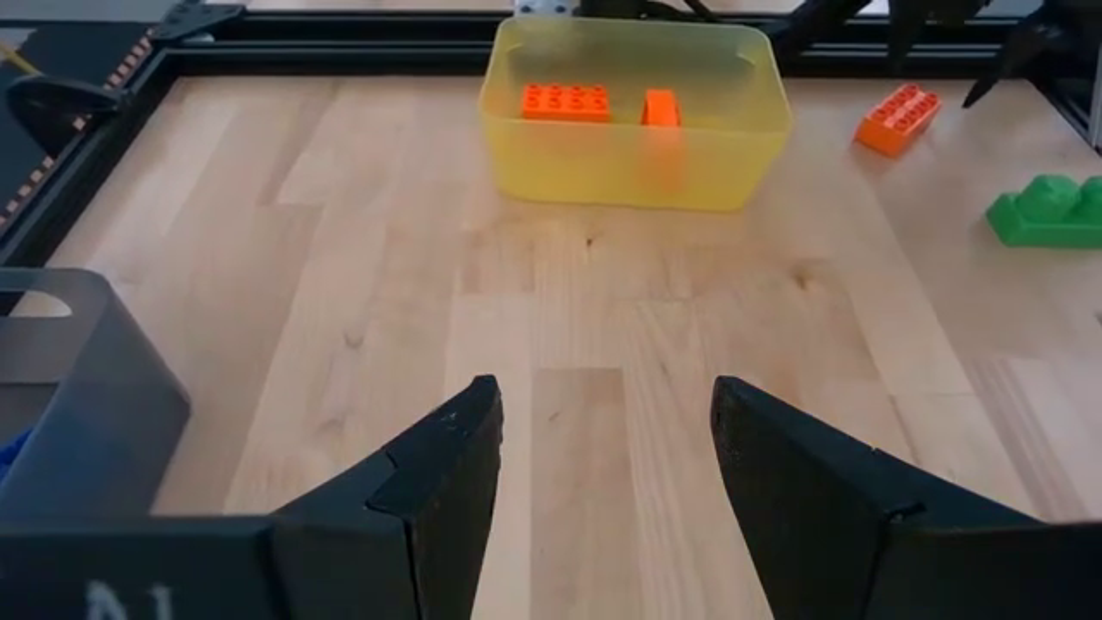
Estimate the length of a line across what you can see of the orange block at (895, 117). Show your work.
True size ≈ 3.5 cm
Opposite edges: (881, 103), (914, 136)
Apparent size = √((914 − 881)² + (136 − 103)²) = 47 px
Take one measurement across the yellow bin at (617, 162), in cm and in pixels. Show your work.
True size ≈ 18.4 cm
Opposite edges: (479, 105), (790, 121)
Apparent size = √((790 − 479)² + (121 − 105)²) = 311 px
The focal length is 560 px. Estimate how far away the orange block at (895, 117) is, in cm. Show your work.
Depth = focal length × true size ÷ apparent size = 560 × 3.5 ÷ 47 = 41.7 cm
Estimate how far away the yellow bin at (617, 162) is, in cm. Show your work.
Depth = focal length × true size ÷ apparent size = 560 × 18.4 ÷ 311 = 33.1 cm
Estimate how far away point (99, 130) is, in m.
0.384
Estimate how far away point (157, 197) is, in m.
0.370
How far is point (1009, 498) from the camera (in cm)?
25.7
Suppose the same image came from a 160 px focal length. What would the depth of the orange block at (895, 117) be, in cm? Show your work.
Depth = focal length × true size ÷ apparent size = 160 × 3.5 ÷ 47 = 11.9 cm
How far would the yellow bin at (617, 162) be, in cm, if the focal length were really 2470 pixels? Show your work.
Depth = focal length × true size ÷ apparent size = 2470 × 18.4 ÷ 311 = 146.1 cm
